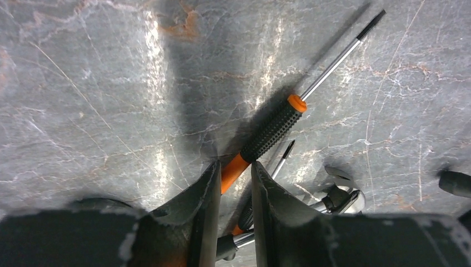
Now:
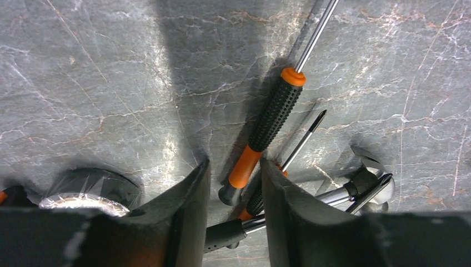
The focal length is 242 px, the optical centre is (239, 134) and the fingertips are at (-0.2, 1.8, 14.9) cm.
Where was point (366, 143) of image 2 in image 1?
[338, 163]
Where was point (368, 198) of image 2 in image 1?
[342, 210]
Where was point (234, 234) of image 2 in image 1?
[227, 249]
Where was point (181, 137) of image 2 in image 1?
[176, 168]
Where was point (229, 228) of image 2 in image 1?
[222, 244]
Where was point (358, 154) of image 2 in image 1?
[331, 173]
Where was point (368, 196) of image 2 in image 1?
[342, 209]
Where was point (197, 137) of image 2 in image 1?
[190, 167]
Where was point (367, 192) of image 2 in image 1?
[341, 205]
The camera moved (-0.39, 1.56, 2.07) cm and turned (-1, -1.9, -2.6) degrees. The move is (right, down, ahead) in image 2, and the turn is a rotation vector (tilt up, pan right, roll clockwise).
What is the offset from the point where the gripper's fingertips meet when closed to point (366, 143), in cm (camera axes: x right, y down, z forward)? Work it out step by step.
Match in image 1: (338, 163)
Lens distortion: small
Corrected for the turn = (338, 163) rotated by (1, 1.9, 2.6) degrees = (346, 164)
Shift in y = 164 - 143 = 21 px
Pixels from centre = 164 - 134 = 30 px
Depth = (focal length × move down - pixels from centre × move ahead) / shift = (242 × 1.56 - 30 × 2.07) / 21 = (377.52 - 62.1) / 21 = 315.42 / 21 = 15.0 cm
Right of the camera = (x - centre x) × depth / focal length = (366 - 239) × 15.0 / 242 = 7.9 cm
Down from the camera = (y - centre y) × depth / focal length = (143 - 134) × 15.0 / 242 = 0.6 cm
From the fingertips = (right, down, depth) - fingertips = (7.9, 0.6, 15.0) - (-0.2, 1.8, 14.9) = (8.1, -1.2, 0.1) cm
Would closing now pinch that exact spot? no
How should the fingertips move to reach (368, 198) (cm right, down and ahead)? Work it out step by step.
Match in image 1: (342, 210)
Lens distortion: small
Corrected for the turn = (342, 210) rotated by (1, 1.9, 2.6) degrees = (347, 211)
Shift in x = 347 - 368 = -21 px
Pixels from centre = 347 - 239 = 108 px
Depth = (focal length × move right - pixels from centre × move ahead) / shift = (242 × (-0.39) - 108 × 2.07) / (-21) = (-94.38 - 223.56) / (-21) = -317.94 / (-21) = 15.1 cm
Right of the camera = (x - centre x) × depth / focal length = (368 - 239) × 15.1 / 242 = 8.0 cm
Down from the camera = (y - centre y) × depth / focal length = (198 - 134) × 15.1 / 242 = 4.0 cm
From the fingertips = (right, down, depth) - fingertips = (8.0, 4.0, 15.1) - (-0.2, 1.8, 14.9) = (8.2, 2.2, 0.2) cm
Would closing now pinch that exact spot? no
